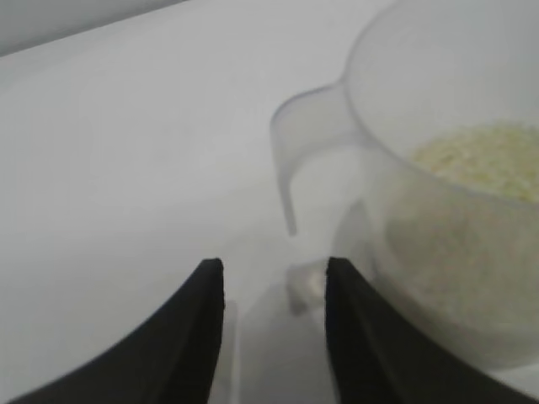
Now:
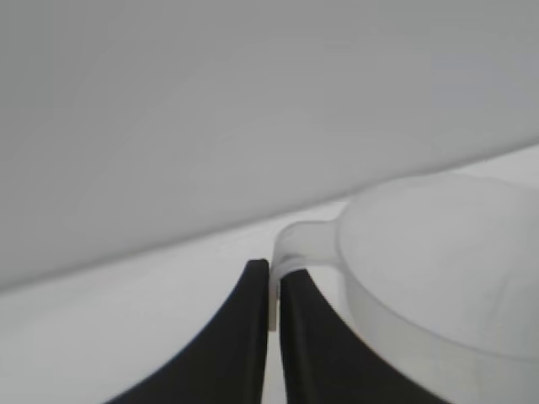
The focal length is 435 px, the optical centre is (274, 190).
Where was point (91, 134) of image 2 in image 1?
out of view
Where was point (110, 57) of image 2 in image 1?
out of view
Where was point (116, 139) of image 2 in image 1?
out of view
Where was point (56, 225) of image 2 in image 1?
out of view
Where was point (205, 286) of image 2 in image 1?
[188, 32]
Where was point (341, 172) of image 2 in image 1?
out of view
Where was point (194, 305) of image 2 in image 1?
[175, 49]
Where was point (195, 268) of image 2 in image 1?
[176, 16]
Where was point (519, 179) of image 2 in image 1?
out of view
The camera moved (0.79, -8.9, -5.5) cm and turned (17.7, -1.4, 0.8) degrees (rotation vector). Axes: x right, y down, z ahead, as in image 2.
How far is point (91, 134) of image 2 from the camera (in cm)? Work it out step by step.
Same point in image 1: out of view, so can't triangulate
Estimated depth ~ 33.3 cm
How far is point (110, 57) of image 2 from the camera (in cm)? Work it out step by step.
Same point in image 1: out of view, so can't triangulate
Estimated depth ~ 30.4 cm
